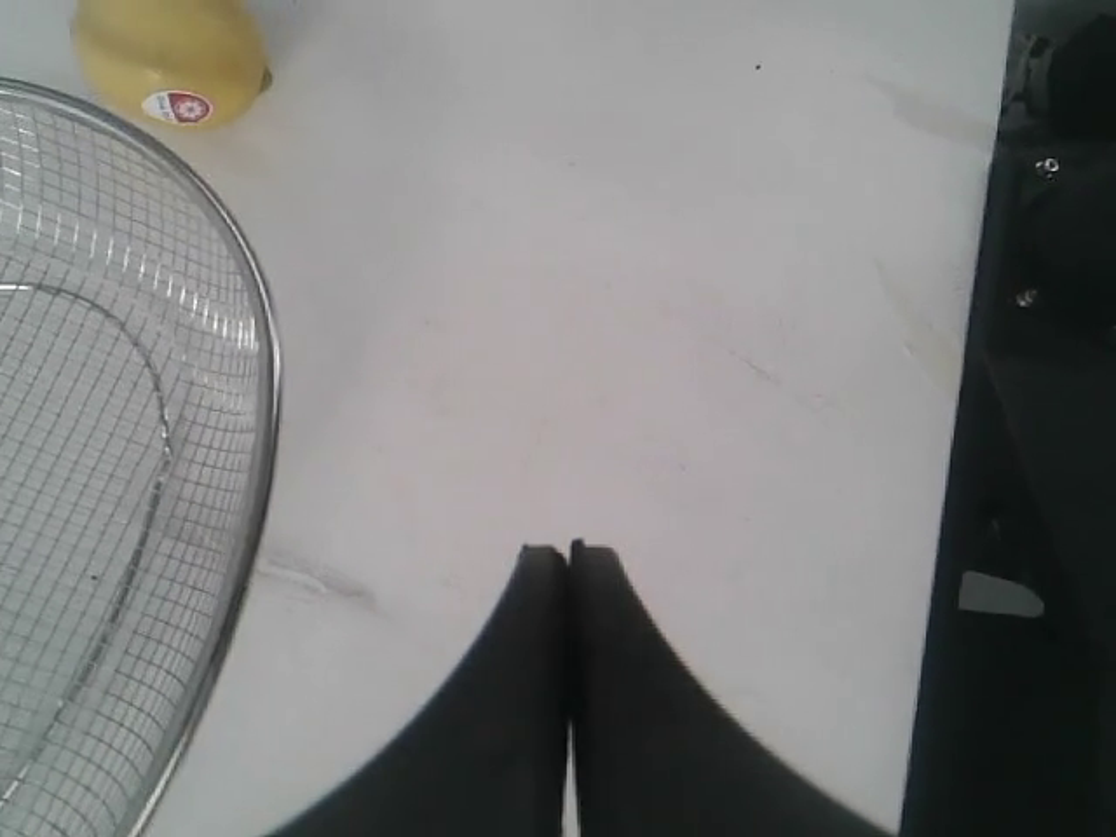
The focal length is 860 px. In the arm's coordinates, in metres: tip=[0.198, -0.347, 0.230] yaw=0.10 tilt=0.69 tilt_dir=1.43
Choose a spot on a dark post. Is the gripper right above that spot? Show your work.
Dark post: pixel (1012, 490)
Spot straight below the gripper: (452, 634)
Gap right in the picture ≈ 0.227 m
Gap up in the picture ≈ 0.060 m
Picture right, in the arm's axes = (cos(yaw), sin(yaw)) = (cos(0.10), sin(0.10)) = (0.995, 0.100)
Picture up, in the arm's axes = (-sin(yaw), cos(yaw)) = (-0.100, 0.995)
Move = gap right · picture right + gap up · picture up = 0.227 · (0.995, 0.100) + 0.060 · (-0.100, 0.995) = (0.220, 0.082) m
New position = tip + move = (0.198, -0.347) + (0.220, 0.082) = (0.418, -0.265) m
Length of the move = √(0.220² + 0.082²) = 0.235 m
Lined up (within 0.02 m)? 0.235 ≥ 0.02, so no
